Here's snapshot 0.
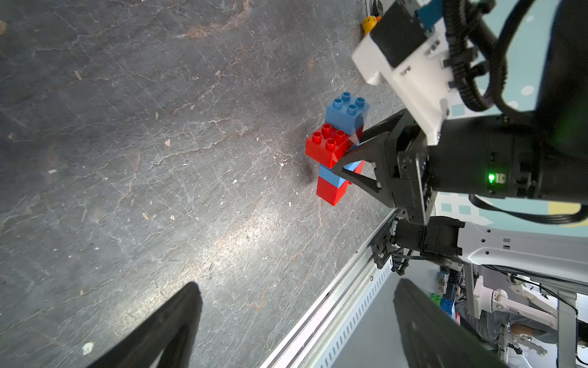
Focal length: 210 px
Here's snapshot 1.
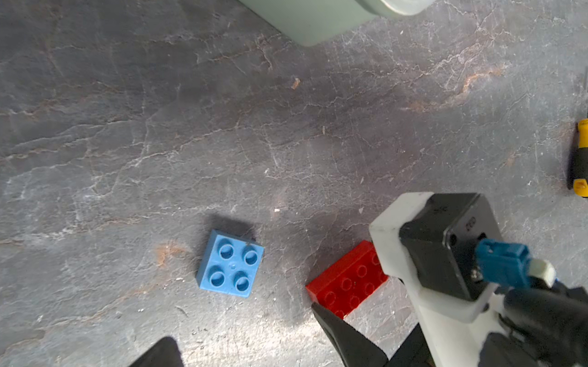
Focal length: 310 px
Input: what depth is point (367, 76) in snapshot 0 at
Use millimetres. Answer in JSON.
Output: {"estimate_mm": 159}
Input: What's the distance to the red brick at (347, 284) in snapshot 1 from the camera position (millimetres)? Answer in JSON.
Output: {"estimate_mm": 233}
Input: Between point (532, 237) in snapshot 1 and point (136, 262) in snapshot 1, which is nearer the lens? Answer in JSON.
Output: {"estimate": "point (136, 262) in snapshot 1"}
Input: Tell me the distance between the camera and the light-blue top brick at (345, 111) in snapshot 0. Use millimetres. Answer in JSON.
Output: {"estimate_mm": 199}
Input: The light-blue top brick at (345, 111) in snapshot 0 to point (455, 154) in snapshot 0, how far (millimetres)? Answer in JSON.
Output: {"estimate_mm": 95}
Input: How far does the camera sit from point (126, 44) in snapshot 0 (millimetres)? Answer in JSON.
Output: {"estimate_mm": 175}
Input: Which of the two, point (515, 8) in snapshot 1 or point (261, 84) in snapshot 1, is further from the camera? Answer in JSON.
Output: {"estimate": "point (515, 8) in snapshot 1"}
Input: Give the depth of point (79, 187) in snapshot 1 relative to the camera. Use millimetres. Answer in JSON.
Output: {"estimate_mm": 183}
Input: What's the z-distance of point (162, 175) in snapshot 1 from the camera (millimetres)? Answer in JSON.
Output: {"estimate_mm": 199}
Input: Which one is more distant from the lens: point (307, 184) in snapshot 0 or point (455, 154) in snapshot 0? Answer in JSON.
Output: {"estimate": "point (307, 184) in snapshot 0"}
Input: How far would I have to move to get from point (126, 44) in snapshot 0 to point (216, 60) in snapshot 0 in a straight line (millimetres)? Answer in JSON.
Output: {"estimate_mm": 77}
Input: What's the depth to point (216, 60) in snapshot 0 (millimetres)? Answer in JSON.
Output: {"estimate_mm": 225}
